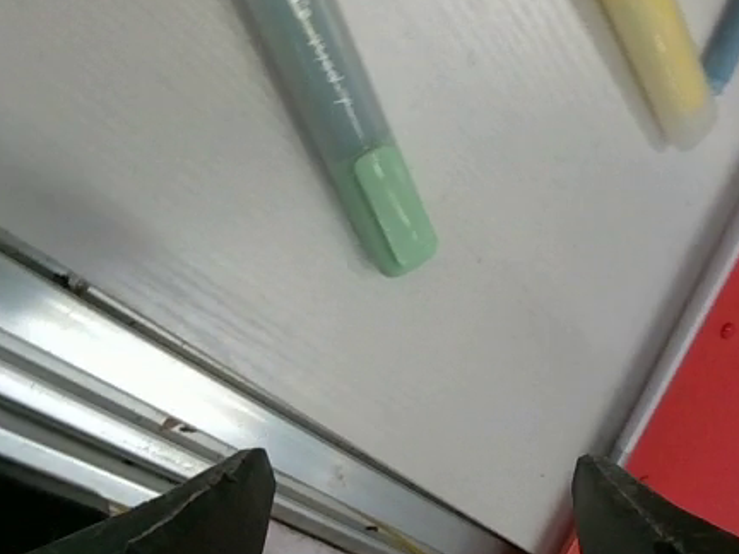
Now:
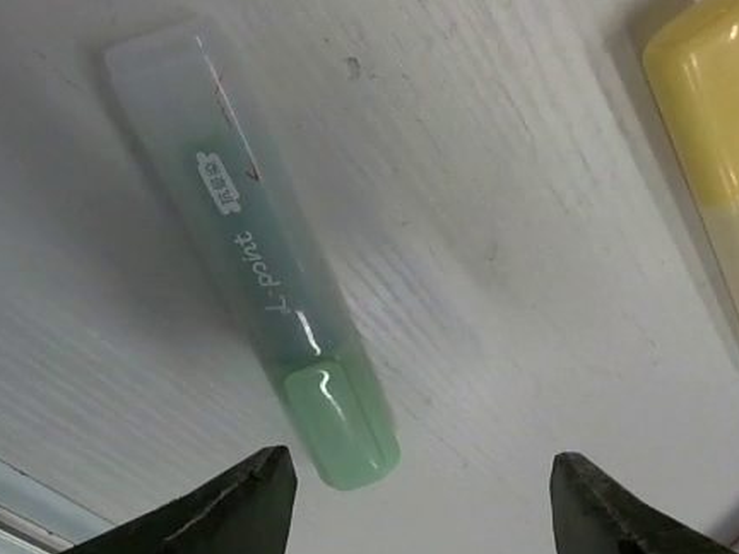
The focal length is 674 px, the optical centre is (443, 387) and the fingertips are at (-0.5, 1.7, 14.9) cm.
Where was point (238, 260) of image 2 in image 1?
[309, 59]
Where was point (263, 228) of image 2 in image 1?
[326, 31]
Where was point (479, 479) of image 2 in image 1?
[491, 275]
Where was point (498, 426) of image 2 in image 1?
[498, 221]
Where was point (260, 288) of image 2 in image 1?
[327, 83]
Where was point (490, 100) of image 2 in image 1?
out of view
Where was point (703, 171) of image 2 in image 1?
out of view
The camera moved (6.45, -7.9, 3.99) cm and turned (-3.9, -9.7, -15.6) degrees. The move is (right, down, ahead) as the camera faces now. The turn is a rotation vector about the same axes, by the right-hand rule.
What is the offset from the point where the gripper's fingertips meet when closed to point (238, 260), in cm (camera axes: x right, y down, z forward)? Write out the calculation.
Same point in image 1: (309, 59)
Lens distortion: small
Corrected for the turn = (309, 59) rotated by (3.9, 9.7, 15.6) degrees = (522, -6)
Parallax in x = 522 - 238 = 284 px
Pixels from centre = 522 - 443 = 79 px
Depth = (focal length * move right - pixels from centre * move ahead) / parallax = (674 * 6.45 - 79 * 3.99) / 284 = (4347.3 - 315.21) / 284 = 4032.09 / 284 = 14.2 cm
Right of the camera = (x - centre x) * depth / focal length = (238 - 443) * 14.2 / 674 = -4.3 cm
Down from the camera = (y - centre y) * depth / focal length = (260 - 387) * 14.2 / 674 = -2.7 cm
Offset = (right, down, depth) - fingertips = (-4.3, -2.7, 14.2) - (-0.5, 1.7, 14.9) = (-3.8, -4.4, -0.7) cm
Would the fingertips close on that exact spot? no
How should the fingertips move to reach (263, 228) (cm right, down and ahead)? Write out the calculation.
Same point in image 1: (326, 31)
Lens distortion: small
Corrected for the turn = (326, 31) rotated by (3.9, 9.7, 15.6) degrees = (547, -32)
Parallax in x = 547 - 263 = 284 px
Pixels from centre = 547 - 443 = 104 px
Depth = (focal length * move right - pixels from centre * move ahead) / parallax = (674 * 6.45 - 104 * 3.99) / 284 = (4347.3 - 414.96) / 284 = 3932.34 / 284 = 13.8 cm
Right of the camera = (x - centre x) * depth / focal length = (263 - 443) * 13.8 / 674 = -3.7 cm
Down from the camera = (y - centre y) * depth / focal length = (228 - 387) * 13.8 / 674 = -3.3 cm
Offset = (right, down, depth) - fingertips = (-3.7, -3.3, 13.8) - (-0.5, 1.7, 14.9) = (-3.2, -5.0, -1.1) cm
Would the fingertips close on that exact spot? no
